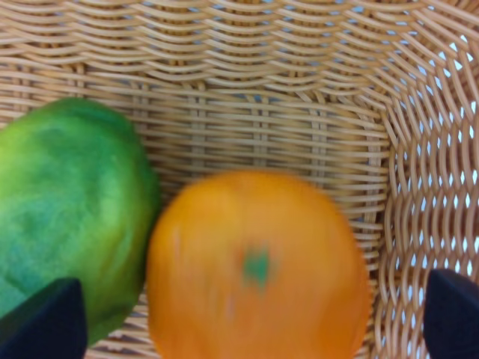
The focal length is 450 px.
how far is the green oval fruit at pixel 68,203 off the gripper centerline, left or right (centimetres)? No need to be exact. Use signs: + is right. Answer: -5
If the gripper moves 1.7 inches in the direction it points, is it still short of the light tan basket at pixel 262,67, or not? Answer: Yep
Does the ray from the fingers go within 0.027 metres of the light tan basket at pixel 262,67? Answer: Nope
